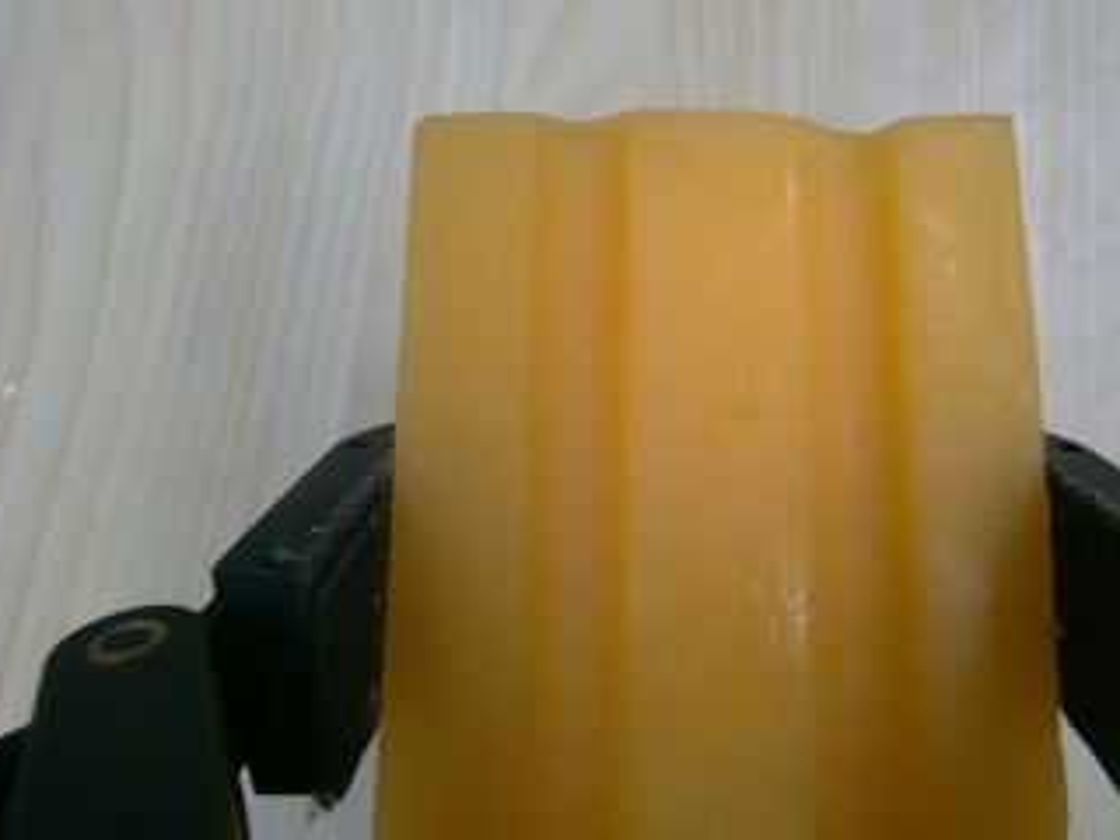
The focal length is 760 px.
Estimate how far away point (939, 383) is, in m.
0.077
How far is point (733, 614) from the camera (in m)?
0.072
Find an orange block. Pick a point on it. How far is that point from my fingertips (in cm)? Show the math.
Where the fingertips would meet: pixel (698, 470), depth: about 11.4 cm
Orange block: pixel (715, 491), depth: about 7.4 cm
Forward = object depth - fingertip depth = 7.4 - 11.4 = -4.0 cm
Right of the fingertips: about -0.2 cm
Down from the fingertips: about -0.1 cm
Straight-line distance = sqrt(forward^2 + right^2 + down^2) = sqrt((-4.0)^2 + (-0.2)^2 + (-0.1)^2) = 4.0 cm
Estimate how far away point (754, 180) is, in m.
0.079
